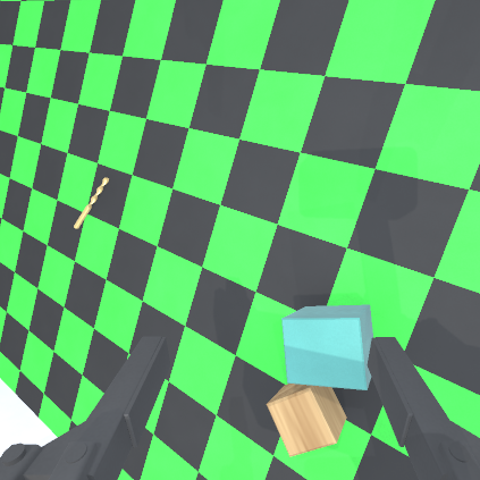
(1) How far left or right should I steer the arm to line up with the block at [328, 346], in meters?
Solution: Right by 0.028 meters
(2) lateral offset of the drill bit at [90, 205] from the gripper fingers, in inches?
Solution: Left by 6.6 inches
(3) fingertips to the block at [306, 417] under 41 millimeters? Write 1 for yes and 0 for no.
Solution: 0
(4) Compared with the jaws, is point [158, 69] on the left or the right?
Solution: Left
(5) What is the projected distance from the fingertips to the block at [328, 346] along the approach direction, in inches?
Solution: Around 0.7 inches
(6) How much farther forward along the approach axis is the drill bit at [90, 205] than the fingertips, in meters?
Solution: Around 0.180 meters
